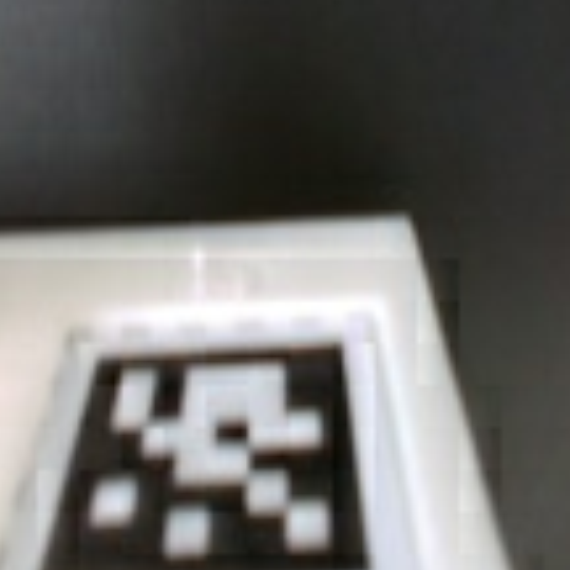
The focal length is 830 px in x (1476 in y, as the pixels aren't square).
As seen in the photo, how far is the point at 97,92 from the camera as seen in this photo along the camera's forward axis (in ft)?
0.328

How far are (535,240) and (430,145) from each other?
15 millimetres

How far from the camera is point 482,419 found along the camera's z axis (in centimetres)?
10.7

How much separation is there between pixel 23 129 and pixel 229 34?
0.084 feet

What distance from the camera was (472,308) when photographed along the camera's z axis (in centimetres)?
10.5

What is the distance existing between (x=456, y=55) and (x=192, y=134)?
0.032m

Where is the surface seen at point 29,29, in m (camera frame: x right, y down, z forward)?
(-0.030, -0.017, 0.098)

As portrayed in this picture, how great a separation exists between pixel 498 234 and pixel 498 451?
16 millimetres

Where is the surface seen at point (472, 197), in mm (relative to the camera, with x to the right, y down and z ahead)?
(23, -6, 102)

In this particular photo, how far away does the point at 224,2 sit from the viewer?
0.098 m

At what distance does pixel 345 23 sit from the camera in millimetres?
98

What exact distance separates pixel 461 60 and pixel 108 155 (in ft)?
0.142

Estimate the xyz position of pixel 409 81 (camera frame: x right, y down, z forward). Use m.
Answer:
(0.015, -0.014, 0.099)

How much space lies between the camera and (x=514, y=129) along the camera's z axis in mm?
100

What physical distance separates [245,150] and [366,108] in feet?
0.049

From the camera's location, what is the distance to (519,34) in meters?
0.098

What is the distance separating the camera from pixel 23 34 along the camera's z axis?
99 mm

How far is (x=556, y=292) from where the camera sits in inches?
4.11
